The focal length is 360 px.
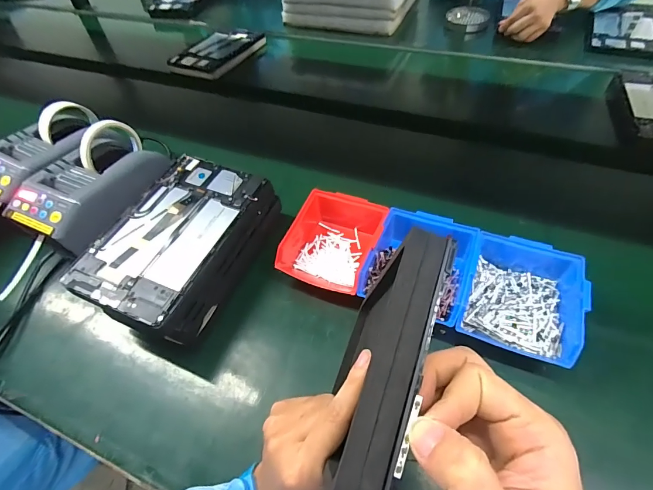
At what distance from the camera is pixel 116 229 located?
0.461 m

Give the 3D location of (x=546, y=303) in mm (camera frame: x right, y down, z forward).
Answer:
(268, 72, 437)

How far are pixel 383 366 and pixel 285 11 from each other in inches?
44.48

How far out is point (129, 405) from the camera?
0.426m

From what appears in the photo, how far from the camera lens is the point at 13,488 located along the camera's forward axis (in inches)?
23.26

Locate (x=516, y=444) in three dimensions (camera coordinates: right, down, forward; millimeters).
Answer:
(90, 94, 169)

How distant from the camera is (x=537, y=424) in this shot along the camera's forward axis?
0.170 metres

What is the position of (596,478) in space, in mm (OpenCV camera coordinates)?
(267, 231, 355)

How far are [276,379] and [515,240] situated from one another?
342mm

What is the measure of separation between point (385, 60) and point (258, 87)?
595 mm

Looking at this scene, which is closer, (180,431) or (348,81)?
(180,431)

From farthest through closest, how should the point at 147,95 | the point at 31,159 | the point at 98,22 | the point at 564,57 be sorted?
the point at 147,95 > the point at 98,22 > the point at 564,57 > the point at 31,159

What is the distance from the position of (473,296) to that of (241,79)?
4.384 ft

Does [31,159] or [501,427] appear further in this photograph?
[31,159]

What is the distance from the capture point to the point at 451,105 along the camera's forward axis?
1.198 m

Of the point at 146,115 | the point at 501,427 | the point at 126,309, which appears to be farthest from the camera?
the point at 146,115

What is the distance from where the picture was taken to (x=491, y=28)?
3.184 ft

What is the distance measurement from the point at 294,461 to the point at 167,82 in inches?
66.30

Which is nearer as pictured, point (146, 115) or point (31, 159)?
point (31, 159)

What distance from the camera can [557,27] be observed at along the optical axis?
0.889 meters

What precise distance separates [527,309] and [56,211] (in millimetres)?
588

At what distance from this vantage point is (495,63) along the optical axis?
1.024 m

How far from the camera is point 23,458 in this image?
0.599 m
